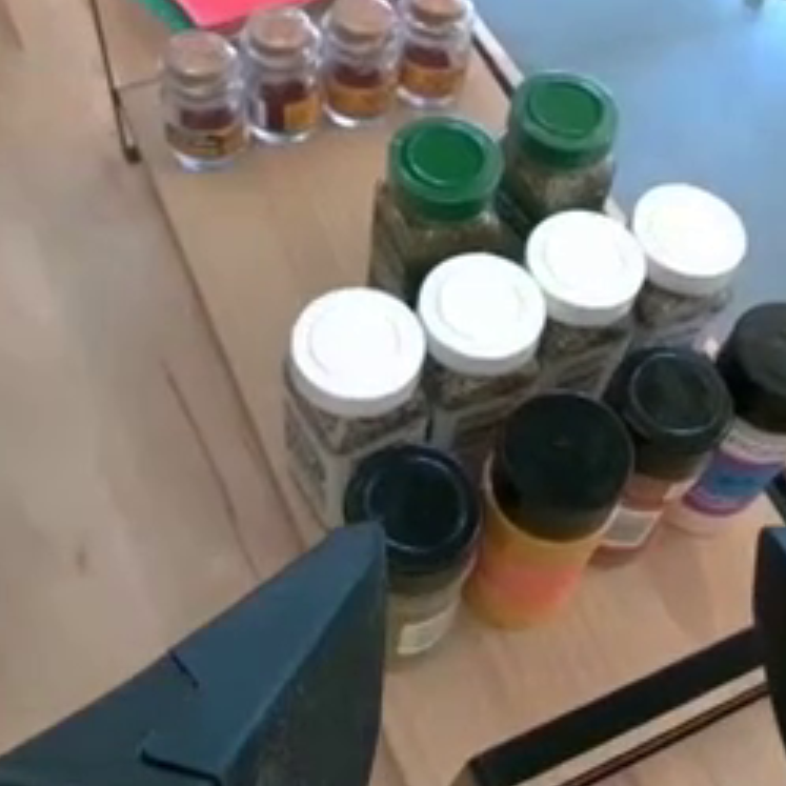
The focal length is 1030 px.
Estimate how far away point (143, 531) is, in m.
0.457
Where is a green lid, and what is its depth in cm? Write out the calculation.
Pixel: (443, 149)
Edge pixels: (389, 168), (500, 168)
Apparent span = 500 - 389 = 111 px
True span ≈ 4.2 cm
Distance = focal length × true span / apparent span = 1030 × 4.2 / 111 = 39.0 cm
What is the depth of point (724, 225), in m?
0.390
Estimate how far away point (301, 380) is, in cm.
33.9
